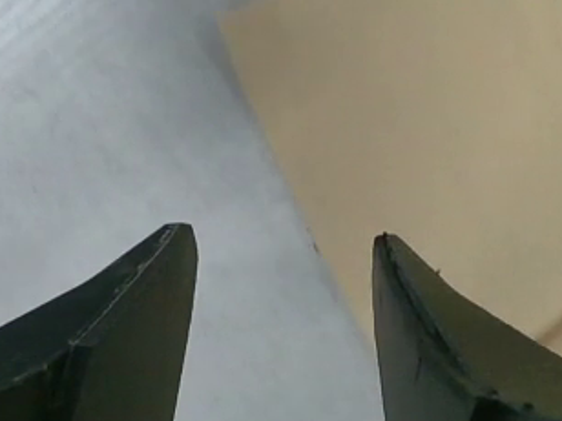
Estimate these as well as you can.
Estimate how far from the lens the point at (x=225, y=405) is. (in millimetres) Approx. 259 millimetres
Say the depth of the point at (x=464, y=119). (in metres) Approx. 0.222 metres
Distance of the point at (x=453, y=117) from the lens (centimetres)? Approx. 22.1 centimetres
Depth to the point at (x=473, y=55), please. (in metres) Approx. 0.213 metres
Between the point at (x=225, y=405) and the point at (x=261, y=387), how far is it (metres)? Approx. 0.015 metres
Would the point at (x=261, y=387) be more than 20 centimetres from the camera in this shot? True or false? True
